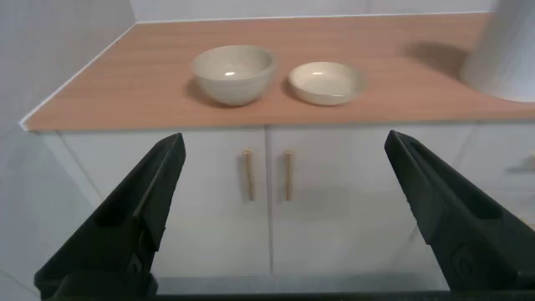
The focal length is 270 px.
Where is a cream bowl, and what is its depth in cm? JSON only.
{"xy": [235, 68], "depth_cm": 53.6}
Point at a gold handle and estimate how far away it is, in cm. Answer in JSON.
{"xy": [247, 153], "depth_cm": 53.1}
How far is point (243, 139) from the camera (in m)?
0.522
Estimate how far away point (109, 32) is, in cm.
70.6
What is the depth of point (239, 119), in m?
0.471
